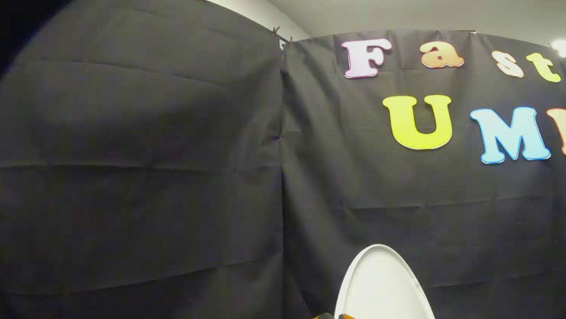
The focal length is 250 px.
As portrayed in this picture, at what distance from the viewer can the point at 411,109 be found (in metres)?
1.048

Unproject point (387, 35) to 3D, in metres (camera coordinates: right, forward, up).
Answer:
(0.561, 1.289, 0.911)

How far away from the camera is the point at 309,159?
3.528 feet

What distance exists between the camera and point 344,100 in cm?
115.6

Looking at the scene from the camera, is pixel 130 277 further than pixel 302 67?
No

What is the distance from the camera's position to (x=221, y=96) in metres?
0.951

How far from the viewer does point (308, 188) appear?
40.03 inches

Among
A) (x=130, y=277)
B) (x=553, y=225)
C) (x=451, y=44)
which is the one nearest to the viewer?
(x=130, y=277)

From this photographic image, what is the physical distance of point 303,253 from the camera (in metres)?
0.919

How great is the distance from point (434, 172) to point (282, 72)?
982 mm

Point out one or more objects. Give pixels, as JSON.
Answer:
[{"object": "white toilet lid", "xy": [391, 307]}]

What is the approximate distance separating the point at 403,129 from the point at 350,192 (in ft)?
1.347

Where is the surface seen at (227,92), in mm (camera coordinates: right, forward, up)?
(-233, 985, 318)

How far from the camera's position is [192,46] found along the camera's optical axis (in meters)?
0.916

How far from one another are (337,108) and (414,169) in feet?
1.563

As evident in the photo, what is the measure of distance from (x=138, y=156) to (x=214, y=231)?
13.37 inches

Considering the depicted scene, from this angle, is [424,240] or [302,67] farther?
[302,67]

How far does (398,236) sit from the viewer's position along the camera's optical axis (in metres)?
0.837
